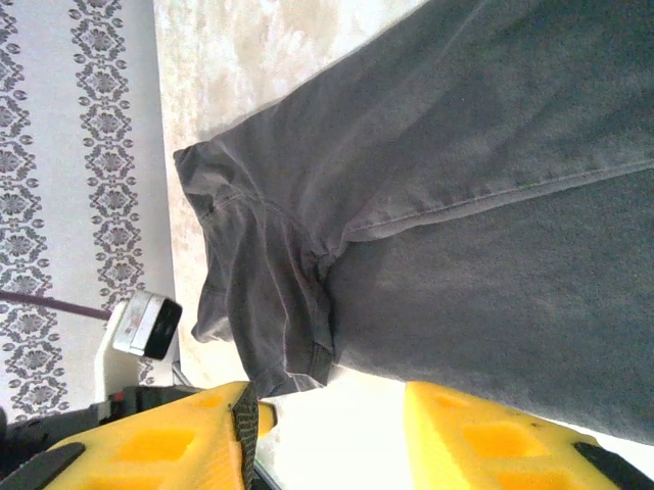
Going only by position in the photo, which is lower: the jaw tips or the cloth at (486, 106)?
The jaw tips are lower in the photo.

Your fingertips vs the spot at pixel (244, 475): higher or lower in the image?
In the image, the fingertips appear higher than the spot at pixel (244, 475).

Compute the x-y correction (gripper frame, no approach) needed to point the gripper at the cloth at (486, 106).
Move 3 inches to the right and 2 inches up.

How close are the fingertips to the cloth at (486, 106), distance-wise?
7 inches away.

